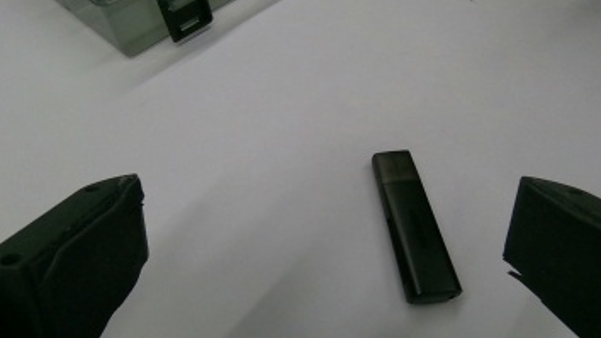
**Question:** Can you estimate how wide the stick actually is? Tell me briefly.
**Answer:** 18 millimeters wide.

**Question:** Can you estimate how long the stick is? Tell me briefly.
**Answer:** 62 millimeters.

